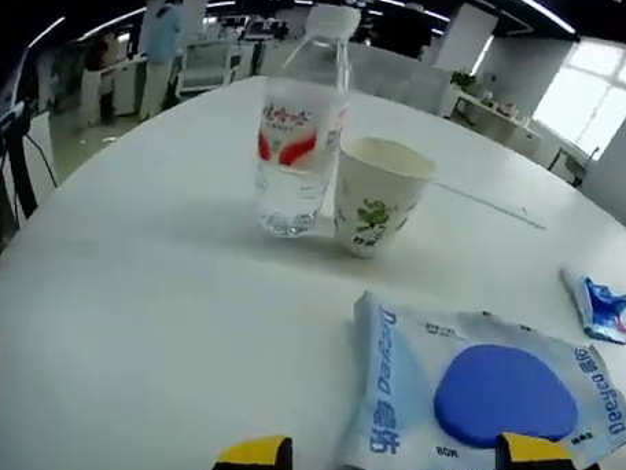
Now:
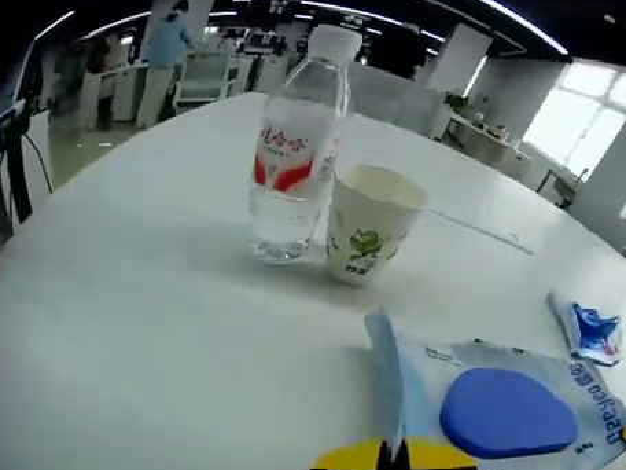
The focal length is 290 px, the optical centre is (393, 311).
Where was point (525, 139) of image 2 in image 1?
[534, 117]
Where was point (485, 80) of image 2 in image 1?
[493, 59]
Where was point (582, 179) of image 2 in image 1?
[594, 158]
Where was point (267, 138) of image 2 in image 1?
[269, 114]
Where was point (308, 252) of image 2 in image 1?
[315, 225]
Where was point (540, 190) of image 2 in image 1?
[551, 168]
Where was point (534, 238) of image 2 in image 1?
[545, 214]
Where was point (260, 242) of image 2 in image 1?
[268, 216]
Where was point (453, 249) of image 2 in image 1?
[463, 222]
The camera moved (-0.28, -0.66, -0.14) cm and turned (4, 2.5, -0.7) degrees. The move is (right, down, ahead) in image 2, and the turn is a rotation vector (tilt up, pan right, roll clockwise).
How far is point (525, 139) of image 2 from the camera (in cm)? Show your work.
Same point in image 1: (534, 117)
Lens distortion: too large to triangulate
Depth ≈ 353.3 cm
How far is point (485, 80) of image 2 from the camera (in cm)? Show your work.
Same point in image 1: (493, 59)
Lens distortion: too large to triangulate
Depth ≈ 424.9 cm
